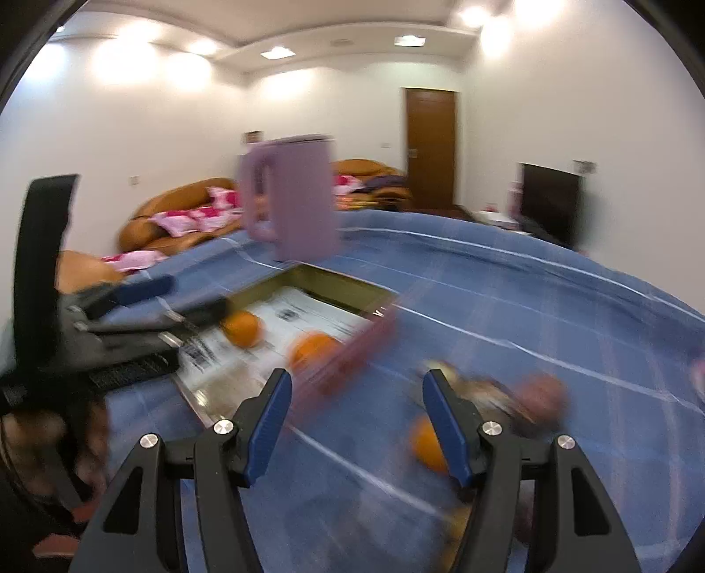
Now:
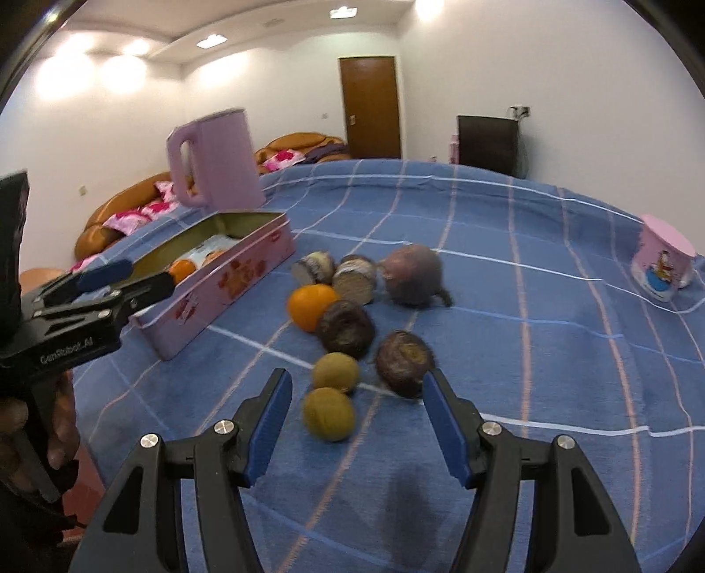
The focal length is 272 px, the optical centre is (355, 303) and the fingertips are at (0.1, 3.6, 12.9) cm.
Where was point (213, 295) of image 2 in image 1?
[311, 400]
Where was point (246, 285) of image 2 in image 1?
[345, 382]
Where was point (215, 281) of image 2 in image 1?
[318, 387]
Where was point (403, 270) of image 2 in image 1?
[540, 409]
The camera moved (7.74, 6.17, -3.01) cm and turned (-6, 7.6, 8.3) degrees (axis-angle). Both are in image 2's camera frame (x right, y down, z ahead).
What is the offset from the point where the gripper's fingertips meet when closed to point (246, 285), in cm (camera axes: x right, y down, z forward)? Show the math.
In image 1: (345, 382)
Lens distortion: too large to triangulate
Estimated depth ~ 25.1 cm
Right of the camera ~ -10.8 cm
Down from the camera ~ -1.7 cm
Offset = (right, down, depth) - fingertips = (-10.8, -1.7, 25.1) - (0.1, 3.6, 12.9) = (-10.9, -5.3, 12.2) cm
Is that point where the fingertips would close? no
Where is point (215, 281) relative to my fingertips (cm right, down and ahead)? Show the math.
In image 1: (318, 387)
Lens distortion: large, but it has little effect on this depth
Corrected for the turn = (318, 387) rotated by (6, -7.6, -8.3) degrees = (293, 365)
Disparity in y = 365 - 281 = 84 px
Pixels from centre = 365 - 303 = 62 px
Depth = (focal length * move down - pixels from centre * move ahead) / disparity = (272 * 6.17 - 62 * (-3.01)) / 84 = (1678.24 - (-186.62)) / 84 = 1864.86 / 84 = 22.2 cm
Right of the camera ~ -12.7 cm
Down from the camera ~ -2.0 cm
Offset = (right, down, depth) - fingertips = (-12.7, -2.0, 22.2) - (0.1, 3.6, 12.9) = (-12.8, -5.6, 9.3) cm
Is that point where the fingertips would close? no
